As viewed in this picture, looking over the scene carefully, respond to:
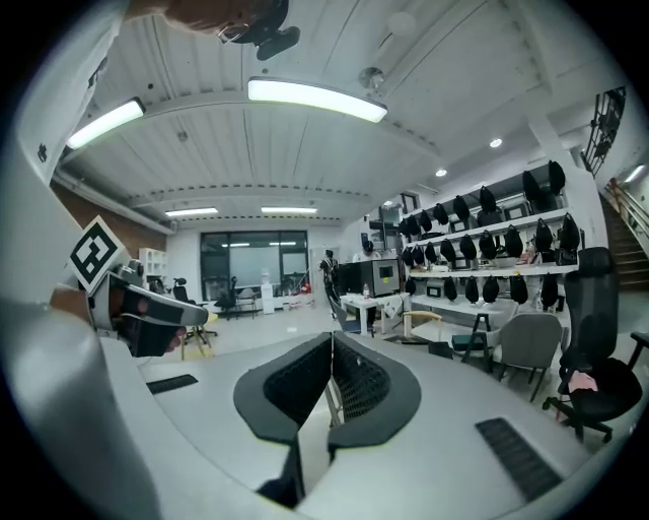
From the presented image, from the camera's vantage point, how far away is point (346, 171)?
2.50 meters

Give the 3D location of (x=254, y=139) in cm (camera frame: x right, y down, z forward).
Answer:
(-98.3, -151.4, 155.3)

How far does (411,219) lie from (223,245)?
16.454ft

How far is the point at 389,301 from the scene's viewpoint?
70.01 inches

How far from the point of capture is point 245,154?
1.80m

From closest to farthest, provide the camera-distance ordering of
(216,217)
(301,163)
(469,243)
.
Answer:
(469,243), (301,163), (216,217)

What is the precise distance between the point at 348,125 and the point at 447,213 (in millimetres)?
1601

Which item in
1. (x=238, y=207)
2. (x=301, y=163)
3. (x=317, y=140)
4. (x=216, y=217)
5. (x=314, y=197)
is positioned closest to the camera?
(x=317, y=140)

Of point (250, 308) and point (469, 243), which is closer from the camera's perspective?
point (469, 243)

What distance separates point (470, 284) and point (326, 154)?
245.6 cm

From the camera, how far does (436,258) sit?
1.58 m

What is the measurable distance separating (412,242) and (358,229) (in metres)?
3.61

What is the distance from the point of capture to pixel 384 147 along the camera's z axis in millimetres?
1898

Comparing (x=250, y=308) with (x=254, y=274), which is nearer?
(x=250, y=308)

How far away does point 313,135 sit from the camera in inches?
64.91

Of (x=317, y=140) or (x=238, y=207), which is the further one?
(x=238, y=207)

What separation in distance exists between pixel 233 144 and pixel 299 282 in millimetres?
4008

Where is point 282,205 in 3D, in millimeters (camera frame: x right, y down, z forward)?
(-1225, -1329, 3668)

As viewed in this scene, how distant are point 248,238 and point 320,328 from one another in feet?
11.66

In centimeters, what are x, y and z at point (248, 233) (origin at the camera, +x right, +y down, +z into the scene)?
(-261.5, -80.5, 452.5)

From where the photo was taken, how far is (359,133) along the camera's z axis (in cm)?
164.6

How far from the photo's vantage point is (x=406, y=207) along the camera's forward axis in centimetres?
689.6

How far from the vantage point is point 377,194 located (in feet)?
10.74
